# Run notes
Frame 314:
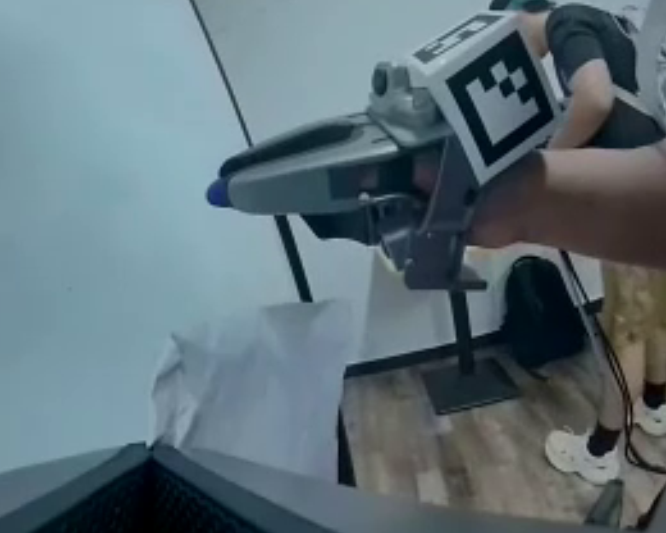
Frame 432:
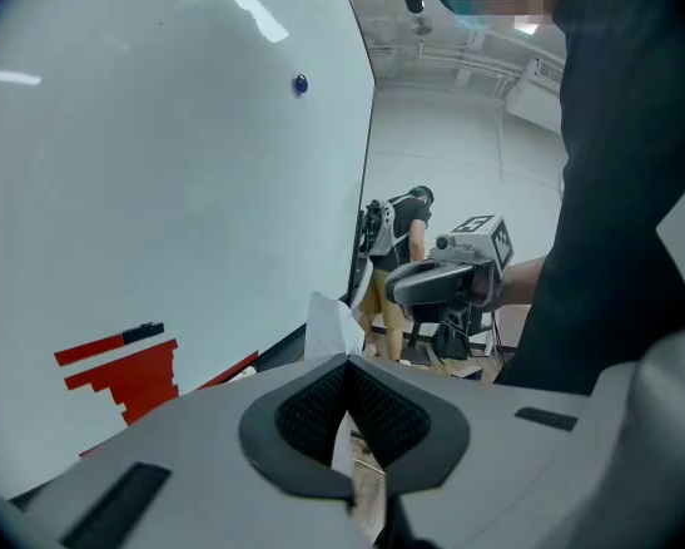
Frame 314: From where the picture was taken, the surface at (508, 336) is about 2.33 m away.
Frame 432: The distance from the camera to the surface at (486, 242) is 0.19 m.
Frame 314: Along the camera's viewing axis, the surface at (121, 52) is 0.29 m out.
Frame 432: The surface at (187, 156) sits 0.12 m from the camera.
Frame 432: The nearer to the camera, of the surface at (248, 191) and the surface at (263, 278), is the surface at (248, 191).
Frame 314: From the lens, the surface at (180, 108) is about 0.40 m away.
